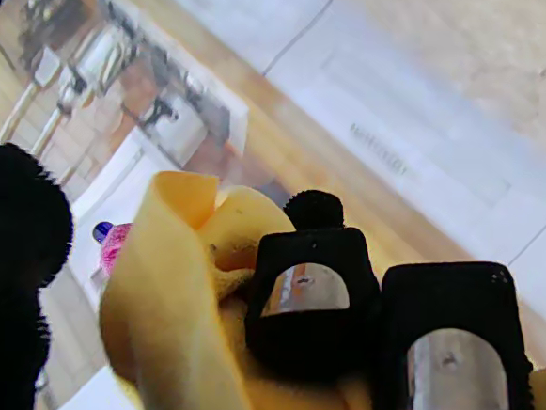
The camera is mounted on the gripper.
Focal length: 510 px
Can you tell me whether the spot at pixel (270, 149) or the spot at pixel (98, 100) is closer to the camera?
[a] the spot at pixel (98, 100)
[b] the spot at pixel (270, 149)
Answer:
[b] the spot at pixel (270, 149)
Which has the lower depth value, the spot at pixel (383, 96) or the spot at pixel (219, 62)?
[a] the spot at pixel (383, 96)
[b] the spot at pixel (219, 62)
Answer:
[a] the spot at pixel (383, 96)
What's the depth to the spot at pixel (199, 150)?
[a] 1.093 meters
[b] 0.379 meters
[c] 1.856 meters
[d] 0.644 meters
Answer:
[d] 0.644 meters
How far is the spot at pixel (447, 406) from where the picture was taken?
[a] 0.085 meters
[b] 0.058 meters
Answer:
[b] 0.058 meters
